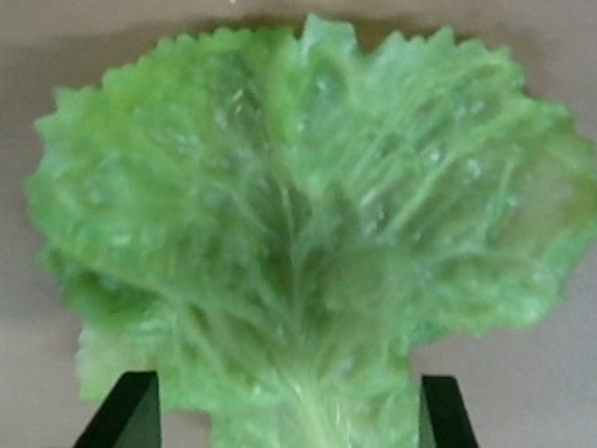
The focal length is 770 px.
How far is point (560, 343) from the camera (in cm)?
21.0
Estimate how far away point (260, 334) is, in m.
0.15
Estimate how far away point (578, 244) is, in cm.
15.3
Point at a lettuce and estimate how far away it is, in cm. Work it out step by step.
Position in the image: (274, 207)
Edges: (56, 110), (452, 332)
Apparent size = sqrt((452 - 56)^2 + (332 - 110)^2) = 454 px
Actual size ≈ 8.8 cm
Depth = focal length * actual size / apparent size = 770 * 8.8 / 454 = 14.9 cm
